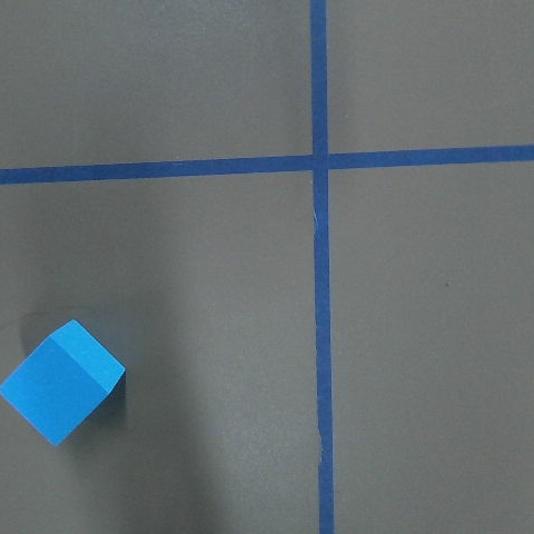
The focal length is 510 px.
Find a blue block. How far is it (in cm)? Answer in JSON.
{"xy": [70, 373], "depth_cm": 30.4}
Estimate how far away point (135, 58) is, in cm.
33.6
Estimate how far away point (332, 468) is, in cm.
35.8
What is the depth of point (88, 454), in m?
0.363
